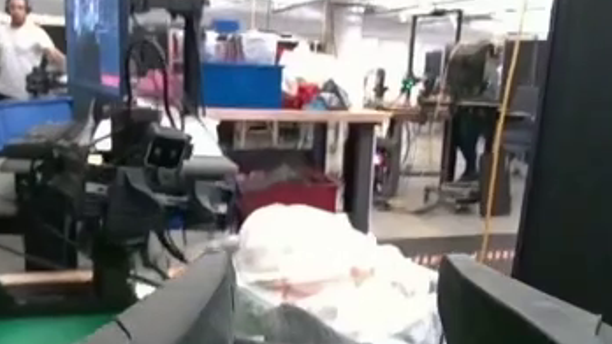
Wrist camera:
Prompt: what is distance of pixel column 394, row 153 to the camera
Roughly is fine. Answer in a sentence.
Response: The estimated depth of pixel column 394, row 153 from the camera is 578 cm.

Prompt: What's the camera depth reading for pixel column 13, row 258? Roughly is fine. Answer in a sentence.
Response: Relative to the camera, pixel column 13, row 258 sits at a depth of 101 cm.

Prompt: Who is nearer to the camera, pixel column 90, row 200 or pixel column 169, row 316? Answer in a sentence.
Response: For pixel column 90, row 200 versus pixel column 169, row 316, closer to the camera is pixel column 169, row 316.

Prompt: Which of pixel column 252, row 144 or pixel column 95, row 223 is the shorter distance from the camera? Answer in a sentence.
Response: In the depth comparison of pixel column 252, row 144 and pixel column 95, row 223, the closer one is pixel column 95, row 223.

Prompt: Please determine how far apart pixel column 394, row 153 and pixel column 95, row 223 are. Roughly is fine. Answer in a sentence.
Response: A string stretched from pixel column 394, row 153 to pixel column 95, row 223 would measure 527 cm.

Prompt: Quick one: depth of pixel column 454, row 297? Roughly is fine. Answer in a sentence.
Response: The camera sees pixel column 454, row 297 at a depth of 10 cm.

